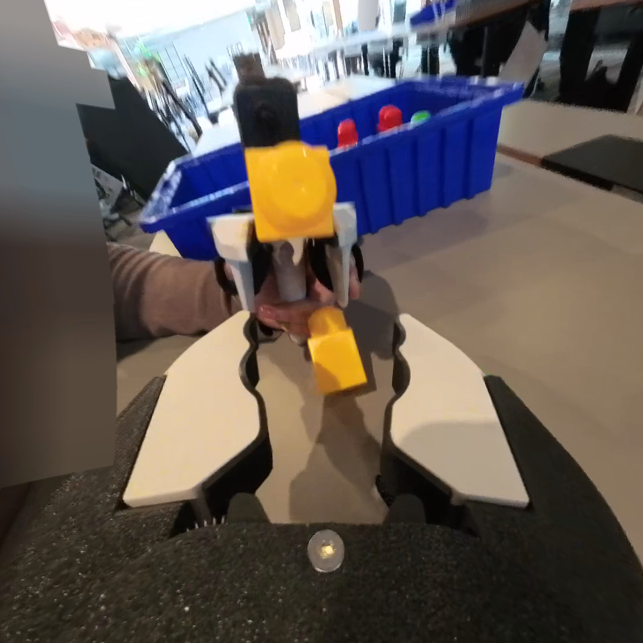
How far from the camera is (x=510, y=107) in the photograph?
23.68 inches

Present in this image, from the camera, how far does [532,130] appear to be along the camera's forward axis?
49.4cm

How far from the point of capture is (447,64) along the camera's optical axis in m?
3.61

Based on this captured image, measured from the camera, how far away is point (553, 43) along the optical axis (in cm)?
393.8

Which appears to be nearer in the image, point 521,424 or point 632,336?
point 521,424

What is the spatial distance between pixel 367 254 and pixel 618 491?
283mm

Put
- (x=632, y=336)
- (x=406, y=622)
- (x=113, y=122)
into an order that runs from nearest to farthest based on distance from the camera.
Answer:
(x=406, y=622), (x=632, y=336), (x=113, y=122)

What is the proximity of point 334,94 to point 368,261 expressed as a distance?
1273mm

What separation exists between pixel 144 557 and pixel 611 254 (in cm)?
35.7

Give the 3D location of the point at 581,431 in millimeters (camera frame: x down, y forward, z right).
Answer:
(61, 166, 144)

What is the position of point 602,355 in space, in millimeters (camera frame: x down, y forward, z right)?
(22, 195, 182)

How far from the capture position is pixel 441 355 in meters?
0.10

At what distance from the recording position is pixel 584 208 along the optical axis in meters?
0.32

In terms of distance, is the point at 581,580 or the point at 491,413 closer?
the point at 581,580

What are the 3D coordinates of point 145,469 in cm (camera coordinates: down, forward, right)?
(3.1, 6.4, -3.7)

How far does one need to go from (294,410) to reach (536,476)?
18.2 centimetres

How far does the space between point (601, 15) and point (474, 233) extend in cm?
206.4

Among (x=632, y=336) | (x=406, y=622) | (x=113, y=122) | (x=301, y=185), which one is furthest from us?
(x=113, y=122)

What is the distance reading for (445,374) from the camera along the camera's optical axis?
0.09m

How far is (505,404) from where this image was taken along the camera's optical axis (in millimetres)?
78

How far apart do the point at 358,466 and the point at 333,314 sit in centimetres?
9.8

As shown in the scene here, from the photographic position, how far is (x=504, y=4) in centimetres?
242.1

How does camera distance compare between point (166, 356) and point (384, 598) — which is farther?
point (166, 356)
